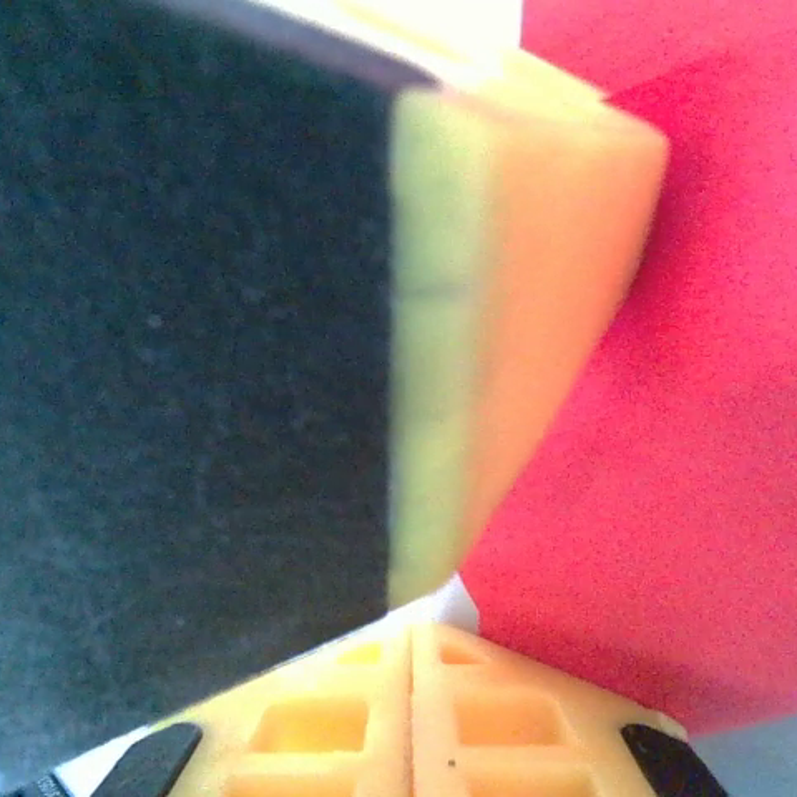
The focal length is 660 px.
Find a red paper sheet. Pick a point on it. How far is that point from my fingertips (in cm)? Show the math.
Where the fingertips would meet: pixel (415, 652), depth ≈ 9.3 cm
Red paper sheet: pixel (714, 543), depth ≈ 5.9 cm
Forward = object depth − fingertip depth = 5.9 − 9.3 = -3.4 cm
Right of the fingertips ≈ 2.7 cm
Down from the fingertips ≈ -2.3 cm
Distance = √(forward² + right² + down²) = √((-3.4)² + 2.7² + (-2.3)²) = 4.9 cm
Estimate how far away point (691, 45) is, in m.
0.054
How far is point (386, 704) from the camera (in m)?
0.067
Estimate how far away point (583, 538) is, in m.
0.070
